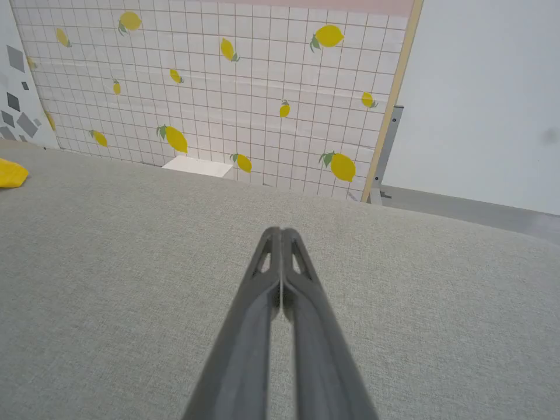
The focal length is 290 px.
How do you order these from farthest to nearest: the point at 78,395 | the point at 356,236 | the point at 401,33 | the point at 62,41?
the point at 62,41
the point at 401,33
the point at 356,236
the point at 78,395

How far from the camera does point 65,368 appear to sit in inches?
7.85

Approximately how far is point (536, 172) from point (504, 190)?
0.103m

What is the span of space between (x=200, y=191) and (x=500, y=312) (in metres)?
0.378

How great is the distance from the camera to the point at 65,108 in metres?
1.033

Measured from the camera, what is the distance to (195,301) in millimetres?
253

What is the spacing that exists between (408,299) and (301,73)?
68.8 centimetres

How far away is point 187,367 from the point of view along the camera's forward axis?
0.680 feet

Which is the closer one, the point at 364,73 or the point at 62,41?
the point at 364,73

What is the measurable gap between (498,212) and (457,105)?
0.428m

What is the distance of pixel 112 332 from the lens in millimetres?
224

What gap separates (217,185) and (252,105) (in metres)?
0.515

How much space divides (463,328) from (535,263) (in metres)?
0.191

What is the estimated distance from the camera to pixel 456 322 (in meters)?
0.262

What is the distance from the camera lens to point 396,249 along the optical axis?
0.342m

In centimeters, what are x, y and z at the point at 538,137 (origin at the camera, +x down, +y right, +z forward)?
(-22.0, 78.9, 87.4)

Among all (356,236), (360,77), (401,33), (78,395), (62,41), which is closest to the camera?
(78,395)

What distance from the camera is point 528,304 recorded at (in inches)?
11.66

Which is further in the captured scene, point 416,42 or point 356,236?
point 416,42

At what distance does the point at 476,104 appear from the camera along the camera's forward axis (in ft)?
2.858

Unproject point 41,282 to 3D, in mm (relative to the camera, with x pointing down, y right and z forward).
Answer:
(68, -224, 256)

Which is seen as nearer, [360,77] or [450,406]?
[450,406]

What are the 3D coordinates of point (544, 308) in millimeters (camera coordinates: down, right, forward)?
(102, 273, 295)
